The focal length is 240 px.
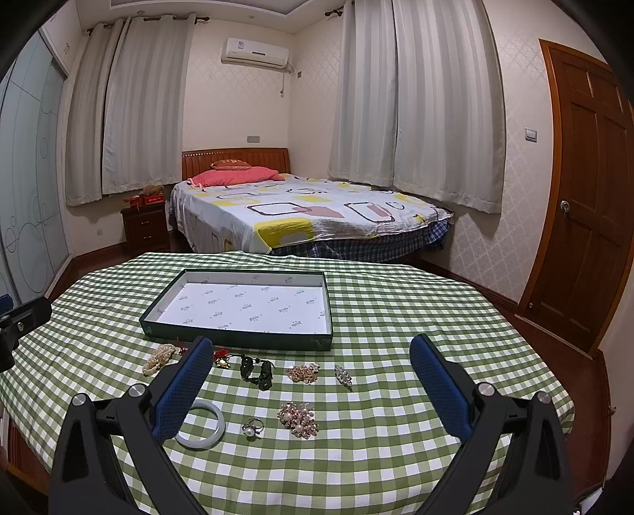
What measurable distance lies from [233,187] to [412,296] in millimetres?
1728

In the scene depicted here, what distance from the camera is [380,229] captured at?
3.571 ft

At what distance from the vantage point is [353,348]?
368 millimetres

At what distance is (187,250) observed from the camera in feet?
6.699

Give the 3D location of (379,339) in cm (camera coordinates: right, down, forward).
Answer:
(11.8, 11.4, 38.9)

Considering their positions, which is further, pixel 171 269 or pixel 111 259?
pixel 111 259

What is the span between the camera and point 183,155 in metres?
2.137

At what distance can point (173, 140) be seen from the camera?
1939 millimetres

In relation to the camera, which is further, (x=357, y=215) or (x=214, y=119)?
(x=214, y=119)

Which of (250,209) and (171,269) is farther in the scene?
(250,209)

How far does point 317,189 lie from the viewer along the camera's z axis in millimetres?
1694

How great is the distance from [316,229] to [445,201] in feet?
3.751

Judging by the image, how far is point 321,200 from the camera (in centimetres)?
127.1

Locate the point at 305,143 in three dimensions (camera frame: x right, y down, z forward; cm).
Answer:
(-4.1, -153.0, 262.0)

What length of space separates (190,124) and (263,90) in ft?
3.367

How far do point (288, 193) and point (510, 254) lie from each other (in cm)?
154.2

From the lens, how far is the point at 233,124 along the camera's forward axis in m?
2.389
